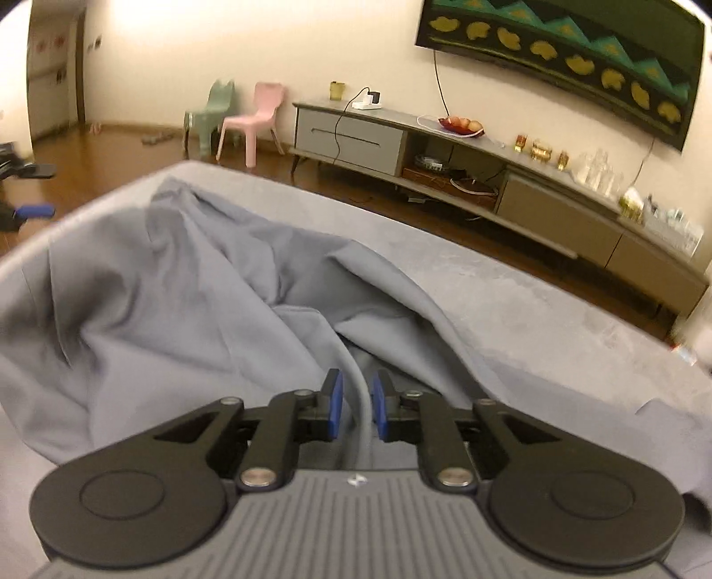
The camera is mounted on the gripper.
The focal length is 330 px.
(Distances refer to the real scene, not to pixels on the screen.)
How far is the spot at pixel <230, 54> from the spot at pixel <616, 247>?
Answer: That's roughly 2.84 m.
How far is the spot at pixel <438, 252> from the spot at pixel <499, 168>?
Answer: That's roughly 1.41 m.
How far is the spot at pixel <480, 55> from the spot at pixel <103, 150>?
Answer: That's roughly 3.19 m.
